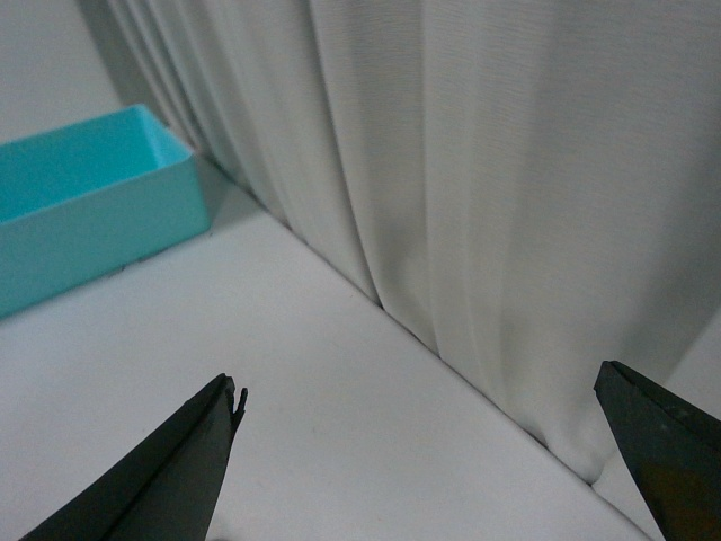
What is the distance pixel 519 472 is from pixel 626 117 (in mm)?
254

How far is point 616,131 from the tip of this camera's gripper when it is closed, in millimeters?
105

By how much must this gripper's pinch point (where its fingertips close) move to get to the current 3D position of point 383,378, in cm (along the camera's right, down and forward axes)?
(1.1, 6.4, 27.9)

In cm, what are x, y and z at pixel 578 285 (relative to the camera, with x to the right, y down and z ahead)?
(9.0, 0.4, 18.5)

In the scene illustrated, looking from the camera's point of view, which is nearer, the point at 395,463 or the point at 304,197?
the point at 395,463

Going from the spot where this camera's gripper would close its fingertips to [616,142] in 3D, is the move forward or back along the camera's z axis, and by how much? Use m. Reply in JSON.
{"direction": "forward", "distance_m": 0.040}

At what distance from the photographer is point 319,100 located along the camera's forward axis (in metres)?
0.306

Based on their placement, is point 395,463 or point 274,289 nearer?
point 395,463

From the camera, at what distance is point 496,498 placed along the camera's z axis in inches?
11.69

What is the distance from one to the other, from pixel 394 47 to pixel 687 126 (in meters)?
0.138

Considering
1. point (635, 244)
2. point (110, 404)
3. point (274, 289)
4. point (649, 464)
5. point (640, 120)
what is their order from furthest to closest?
point (274, 289) → point (110, 404) → point (635, 244) → point (640, 120) → point (649, 464)

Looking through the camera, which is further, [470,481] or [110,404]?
[110,404]

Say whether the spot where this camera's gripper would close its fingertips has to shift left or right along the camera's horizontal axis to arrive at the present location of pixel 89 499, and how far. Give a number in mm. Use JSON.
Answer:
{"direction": "left", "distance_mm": 49}

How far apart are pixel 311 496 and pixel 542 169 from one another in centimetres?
26.3

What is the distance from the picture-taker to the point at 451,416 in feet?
1.132

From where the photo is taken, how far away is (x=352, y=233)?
0.391 metres

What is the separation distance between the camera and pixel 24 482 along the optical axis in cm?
34.4

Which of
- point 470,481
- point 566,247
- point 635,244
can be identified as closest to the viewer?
point 635,244

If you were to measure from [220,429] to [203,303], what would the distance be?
1.346 ft

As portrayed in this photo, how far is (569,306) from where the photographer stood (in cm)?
19.7

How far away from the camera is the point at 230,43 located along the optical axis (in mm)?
349

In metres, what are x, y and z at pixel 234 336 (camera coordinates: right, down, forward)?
(-0.123, 0.059, 0.436)

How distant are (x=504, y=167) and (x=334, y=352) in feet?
0.878

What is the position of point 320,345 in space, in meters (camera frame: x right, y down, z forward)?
(-0.037, 0.064, 0.414)

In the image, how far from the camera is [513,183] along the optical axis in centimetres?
17.9

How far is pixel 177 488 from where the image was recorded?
0.254 feet

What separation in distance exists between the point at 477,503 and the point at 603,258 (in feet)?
0.667
